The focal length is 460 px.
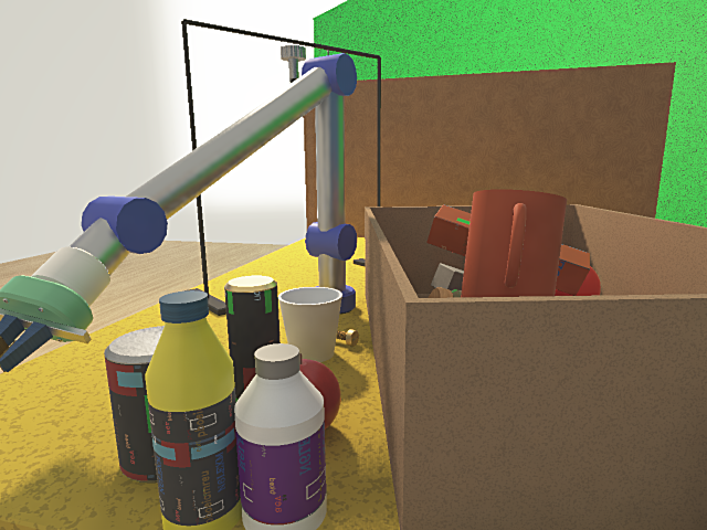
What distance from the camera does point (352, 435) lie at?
0.431 meters

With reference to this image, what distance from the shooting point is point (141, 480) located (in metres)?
0.365

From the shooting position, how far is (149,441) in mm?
357

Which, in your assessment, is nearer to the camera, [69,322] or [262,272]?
[69,322]

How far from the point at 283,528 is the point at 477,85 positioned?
4.481ft

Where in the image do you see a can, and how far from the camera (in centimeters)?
(250,324), 45.0 centimeters

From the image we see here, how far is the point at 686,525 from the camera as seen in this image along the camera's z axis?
0.306m

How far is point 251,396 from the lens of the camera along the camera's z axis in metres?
0.303

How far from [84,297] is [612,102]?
55.68 inches

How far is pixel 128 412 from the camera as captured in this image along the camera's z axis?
353 millimetres

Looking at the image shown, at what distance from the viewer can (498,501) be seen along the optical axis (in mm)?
300

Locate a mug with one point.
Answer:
(496, 244)

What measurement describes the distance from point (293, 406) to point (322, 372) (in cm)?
12.3

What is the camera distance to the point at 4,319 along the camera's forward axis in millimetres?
401

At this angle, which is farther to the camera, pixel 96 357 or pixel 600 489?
pixel 96 357

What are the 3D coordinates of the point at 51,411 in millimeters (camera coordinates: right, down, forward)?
(-317, 153, 479)

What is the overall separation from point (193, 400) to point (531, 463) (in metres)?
0.219

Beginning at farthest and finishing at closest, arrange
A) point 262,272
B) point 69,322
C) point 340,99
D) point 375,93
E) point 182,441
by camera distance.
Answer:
1. point 375,93
2. point 262,272
3. point 340,99
4. point 69,322
5. point 182,441

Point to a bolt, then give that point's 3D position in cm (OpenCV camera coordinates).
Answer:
(293, 59), at (-11.1, -38.0, 84.4)

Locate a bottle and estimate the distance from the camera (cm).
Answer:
[193, 419], 29.0 cm

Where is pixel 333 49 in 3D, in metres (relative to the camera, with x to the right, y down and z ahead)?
(-0.041, -0.435, 0.923)
